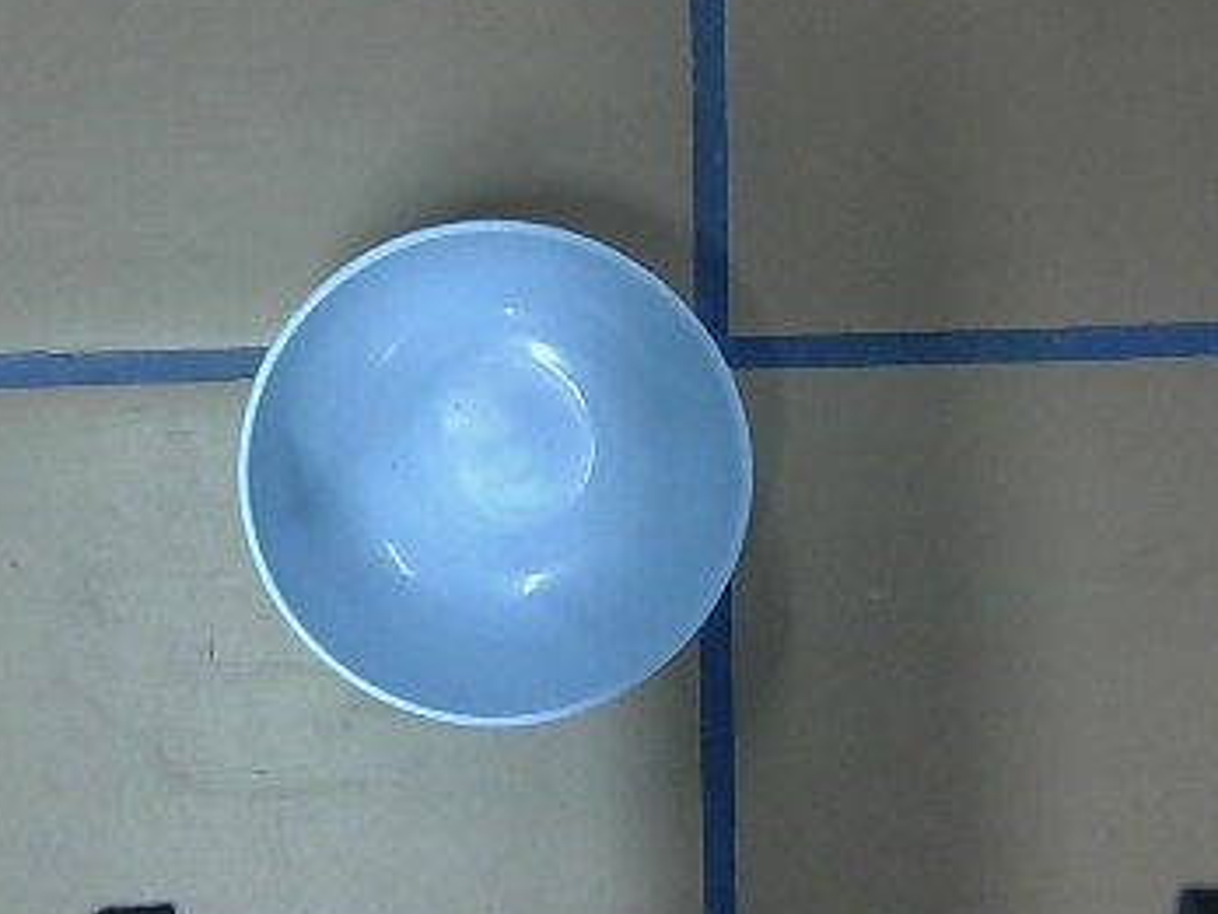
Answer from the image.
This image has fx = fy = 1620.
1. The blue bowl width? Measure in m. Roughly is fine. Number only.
0.14
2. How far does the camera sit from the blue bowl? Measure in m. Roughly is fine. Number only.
0.48
